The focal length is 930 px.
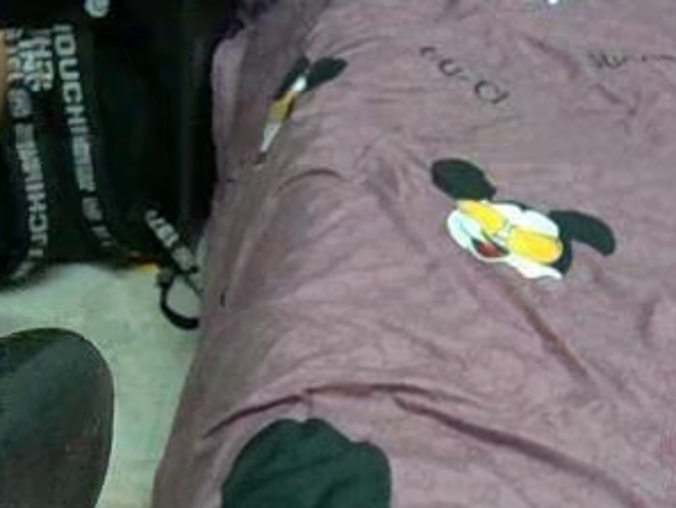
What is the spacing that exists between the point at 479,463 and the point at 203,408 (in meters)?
0.196

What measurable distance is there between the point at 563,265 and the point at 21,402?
1.959 feet

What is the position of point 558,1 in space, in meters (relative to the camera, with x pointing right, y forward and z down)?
(0.231, 0.989, -0.262)

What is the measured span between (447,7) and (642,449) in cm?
56.1

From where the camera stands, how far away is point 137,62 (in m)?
1.096

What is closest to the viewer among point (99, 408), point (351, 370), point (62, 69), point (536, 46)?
point (99, 408)

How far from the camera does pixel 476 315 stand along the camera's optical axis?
0.592 m

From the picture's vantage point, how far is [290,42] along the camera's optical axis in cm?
99.0

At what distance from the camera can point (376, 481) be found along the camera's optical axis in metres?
0.472

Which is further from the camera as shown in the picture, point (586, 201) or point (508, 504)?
point (586, 201)

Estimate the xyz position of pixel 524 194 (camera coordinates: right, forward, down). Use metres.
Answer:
(0.143, 0.715, -0.044)

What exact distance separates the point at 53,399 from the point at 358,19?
871 millimetres

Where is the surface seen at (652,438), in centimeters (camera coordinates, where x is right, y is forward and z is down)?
(18.0, 52.0, 10.6)

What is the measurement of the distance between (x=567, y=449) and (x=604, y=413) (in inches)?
1.90

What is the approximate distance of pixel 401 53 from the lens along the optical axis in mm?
868

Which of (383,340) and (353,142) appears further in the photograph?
(353,142)

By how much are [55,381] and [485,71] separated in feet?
2.673

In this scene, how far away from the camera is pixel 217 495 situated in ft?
1.647

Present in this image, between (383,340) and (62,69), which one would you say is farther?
(62,69)

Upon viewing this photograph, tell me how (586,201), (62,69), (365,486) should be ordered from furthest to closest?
(62,69) → (586,201) → (365,486)

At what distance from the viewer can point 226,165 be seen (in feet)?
3.600

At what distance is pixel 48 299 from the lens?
116.9 cm

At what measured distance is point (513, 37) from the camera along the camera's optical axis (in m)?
0.916
